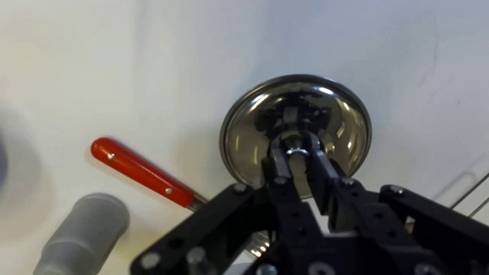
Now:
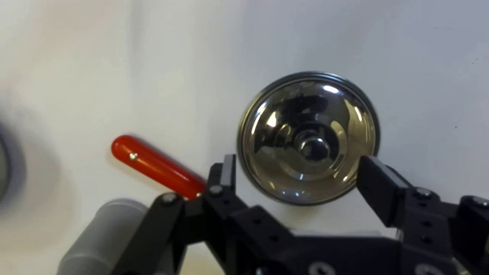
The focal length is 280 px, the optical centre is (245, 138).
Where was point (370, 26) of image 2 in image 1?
[312, 58]
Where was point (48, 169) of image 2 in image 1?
[29, 166]
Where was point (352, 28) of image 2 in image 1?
[299, 58]
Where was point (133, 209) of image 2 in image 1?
[110, 202]
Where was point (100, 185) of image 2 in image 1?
[78, 181]
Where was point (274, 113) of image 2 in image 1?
moved
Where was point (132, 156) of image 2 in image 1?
[109, 156]
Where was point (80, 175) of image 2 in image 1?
[59, 171]
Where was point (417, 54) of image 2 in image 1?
[348, 82]
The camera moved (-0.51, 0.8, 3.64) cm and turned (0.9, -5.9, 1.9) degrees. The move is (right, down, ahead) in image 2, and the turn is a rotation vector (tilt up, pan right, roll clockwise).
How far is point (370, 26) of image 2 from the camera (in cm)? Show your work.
In image 1: (312, 58)
Lens distortion: small
Corrected for the turn = (312, 58) rotated by (-0.9, 5.9, -1.9) degrees = (340, 58)
Parallax in y = 58 - 26 = 32 px
Pixels from centre = 58 - 138 = -80 px
Depth = (focal length · move down - pixels from centre · move ahead) / parallax = (280 · 0.8 - (-80) · 3.64) / 32 = (224 - (-291.2)) / 32 = 515.2 / 32 = 16.1 cm
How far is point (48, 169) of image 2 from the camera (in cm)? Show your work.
In image 1: (29, 166)
Lens distortion: small
Corrected for the turn = (29, 166) rotated by (-0.9, 5.9, -1.9) degrees = (72, 175)
Parallax in x = 72 - 48 = 24 px
Pixels from centre = 72 - 245 = -173 px
Depth = (focal length · move right - pixels from centre · move ahead) / parallax = (280 · (-0.51) - (-173) · 3.64) / 24 = (-142.8 - (-629.72)) / 24 = 486.92 / 24 = 20.3 cm
